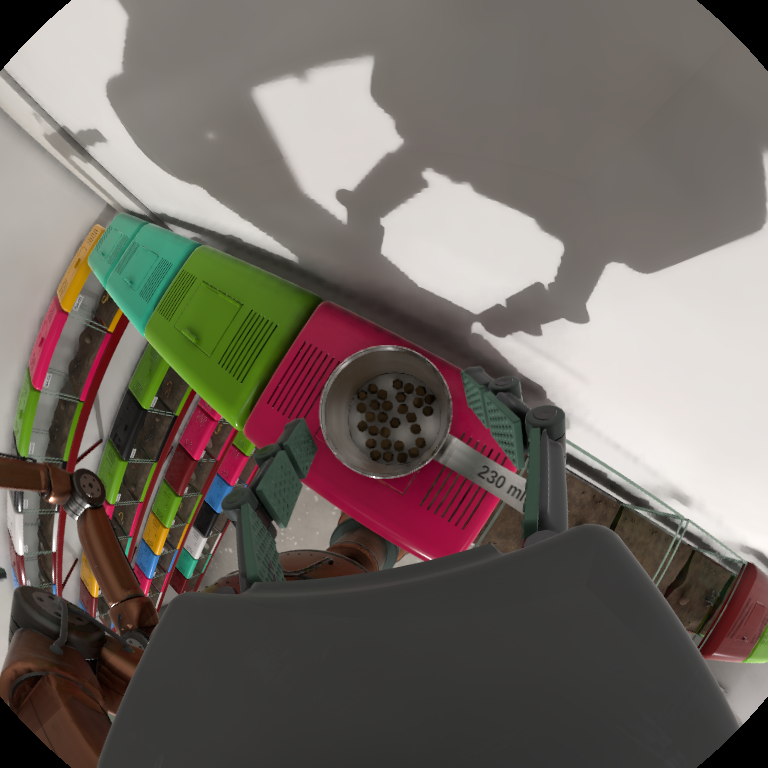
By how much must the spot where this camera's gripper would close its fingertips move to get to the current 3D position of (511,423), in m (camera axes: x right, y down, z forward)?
(0.047, -0.007, -0.063)

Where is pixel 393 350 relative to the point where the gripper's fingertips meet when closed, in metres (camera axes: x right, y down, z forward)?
(0.005, -0.043, 0.015)

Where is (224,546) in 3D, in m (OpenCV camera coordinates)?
(-1.260, 1.284, 1.881)

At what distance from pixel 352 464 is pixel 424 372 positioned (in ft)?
0.250

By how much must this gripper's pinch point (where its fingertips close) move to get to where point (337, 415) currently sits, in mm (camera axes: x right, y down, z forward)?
(-34, 0, 36)

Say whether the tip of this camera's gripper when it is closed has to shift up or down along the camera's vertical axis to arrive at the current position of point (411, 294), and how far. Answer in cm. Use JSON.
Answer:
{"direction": "up", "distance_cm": 8.6}

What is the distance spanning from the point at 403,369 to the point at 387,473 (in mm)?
80

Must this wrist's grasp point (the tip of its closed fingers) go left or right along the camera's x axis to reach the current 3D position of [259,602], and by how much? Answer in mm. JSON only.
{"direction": "left", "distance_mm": 24}

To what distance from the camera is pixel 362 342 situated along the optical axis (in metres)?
0.242

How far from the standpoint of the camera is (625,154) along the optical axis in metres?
0.041

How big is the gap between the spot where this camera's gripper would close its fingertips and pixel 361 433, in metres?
0.060

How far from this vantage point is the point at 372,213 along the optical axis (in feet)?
0.449

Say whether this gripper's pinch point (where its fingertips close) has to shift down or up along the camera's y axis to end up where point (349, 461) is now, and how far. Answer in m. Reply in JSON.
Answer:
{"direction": "down", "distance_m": 0.025}

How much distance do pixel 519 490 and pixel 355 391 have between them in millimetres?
136

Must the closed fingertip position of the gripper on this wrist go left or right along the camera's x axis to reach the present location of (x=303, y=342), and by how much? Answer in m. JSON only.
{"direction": "left", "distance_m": 0.071}

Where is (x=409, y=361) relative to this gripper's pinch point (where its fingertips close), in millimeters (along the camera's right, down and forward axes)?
(15, -37, 26)

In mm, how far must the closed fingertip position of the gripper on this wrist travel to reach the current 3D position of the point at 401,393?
52

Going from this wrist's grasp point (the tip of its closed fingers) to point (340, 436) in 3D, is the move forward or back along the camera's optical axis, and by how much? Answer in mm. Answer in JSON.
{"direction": "forward", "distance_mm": 30}

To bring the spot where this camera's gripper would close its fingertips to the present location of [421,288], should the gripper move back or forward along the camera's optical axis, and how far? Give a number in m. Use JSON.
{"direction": "forward", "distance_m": 0.019}

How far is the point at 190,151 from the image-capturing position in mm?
140
